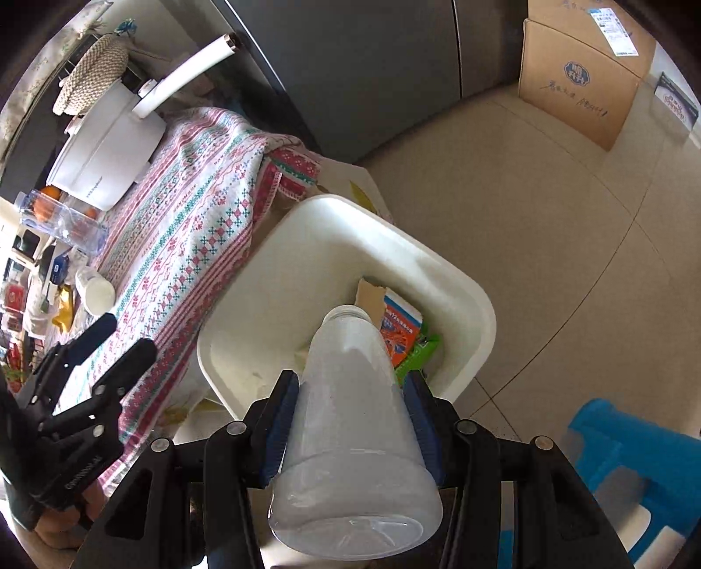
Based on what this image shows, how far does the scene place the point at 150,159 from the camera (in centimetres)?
32.5

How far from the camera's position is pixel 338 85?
33.9 centimetres

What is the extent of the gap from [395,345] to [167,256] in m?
0.30

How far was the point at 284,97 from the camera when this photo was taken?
0.33 meters

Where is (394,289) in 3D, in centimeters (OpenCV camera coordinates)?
(5.8, -2.4, 36.6)

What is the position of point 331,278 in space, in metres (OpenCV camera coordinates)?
(-0.029, -0.040, 0.370)

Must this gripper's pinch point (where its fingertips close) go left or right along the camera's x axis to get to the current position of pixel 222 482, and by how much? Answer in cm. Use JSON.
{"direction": "left", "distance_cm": 3.4}

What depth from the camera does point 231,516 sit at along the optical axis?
43mm

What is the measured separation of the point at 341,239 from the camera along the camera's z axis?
0.30 meters

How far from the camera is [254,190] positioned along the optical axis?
0.20 metres

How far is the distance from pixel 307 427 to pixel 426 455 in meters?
0.04

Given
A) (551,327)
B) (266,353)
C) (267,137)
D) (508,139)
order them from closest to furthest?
(267,137) → (266,353) → (551,327) → (508,139)

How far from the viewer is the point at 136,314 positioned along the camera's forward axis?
0.749ft

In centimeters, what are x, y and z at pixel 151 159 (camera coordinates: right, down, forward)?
(-35.8, -26.5, 32.6)

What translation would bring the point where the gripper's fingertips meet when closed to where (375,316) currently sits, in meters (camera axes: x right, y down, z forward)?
(0.033, -0.024, 0.262)

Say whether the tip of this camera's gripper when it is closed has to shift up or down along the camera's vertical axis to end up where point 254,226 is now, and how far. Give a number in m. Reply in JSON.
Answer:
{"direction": "up", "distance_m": 0.111}

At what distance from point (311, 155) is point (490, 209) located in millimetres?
386

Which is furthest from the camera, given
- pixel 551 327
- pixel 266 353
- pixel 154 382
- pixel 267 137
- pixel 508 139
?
pixel 508 139

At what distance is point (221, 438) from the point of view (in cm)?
6.9

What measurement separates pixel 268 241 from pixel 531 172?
0.58 meters

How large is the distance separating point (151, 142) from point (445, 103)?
63.9cm

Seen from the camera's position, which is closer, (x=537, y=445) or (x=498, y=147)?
(x=537, y=445)

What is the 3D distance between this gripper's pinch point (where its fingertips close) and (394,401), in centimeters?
3.3

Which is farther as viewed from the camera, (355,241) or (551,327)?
(551,327)

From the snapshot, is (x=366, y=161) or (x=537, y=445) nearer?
(x=537, y=445)

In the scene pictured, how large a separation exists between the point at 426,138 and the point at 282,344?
560 millimetres

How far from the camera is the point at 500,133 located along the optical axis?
0.49 m
